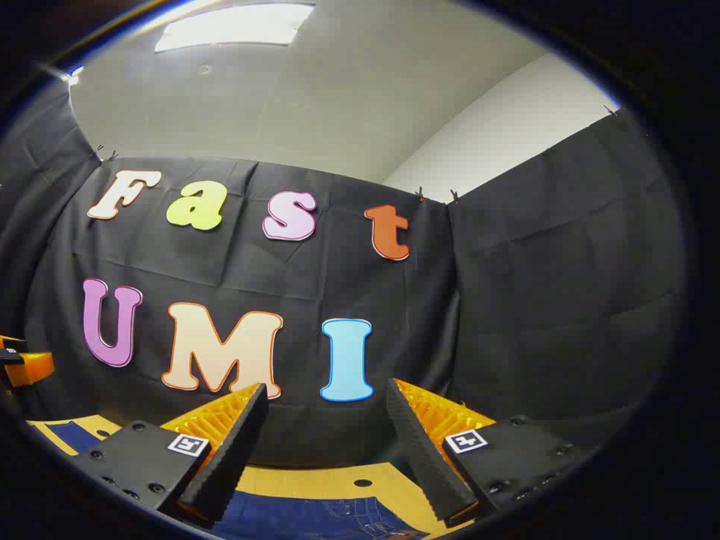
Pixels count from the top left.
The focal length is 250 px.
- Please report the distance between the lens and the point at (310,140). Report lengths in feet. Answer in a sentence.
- The distance from the camera to the point at (310,140) is 5.7 ft.
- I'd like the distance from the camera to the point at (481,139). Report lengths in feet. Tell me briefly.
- The point at (481,139) sits 3.8 ft from the camera.
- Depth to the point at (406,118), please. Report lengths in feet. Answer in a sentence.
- Judging by eye, the point at (406,118) is 5.0 ft from the camera.
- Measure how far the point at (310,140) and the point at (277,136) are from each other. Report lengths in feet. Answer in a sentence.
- The segment joining the point at (310,140) and the point at (277,136) has a length of 0.9 ft.
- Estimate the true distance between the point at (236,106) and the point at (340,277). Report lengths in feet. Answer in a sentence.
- The 3D distance between the point at (236,106) and the point at (340,277) comes to 5.8 ft.
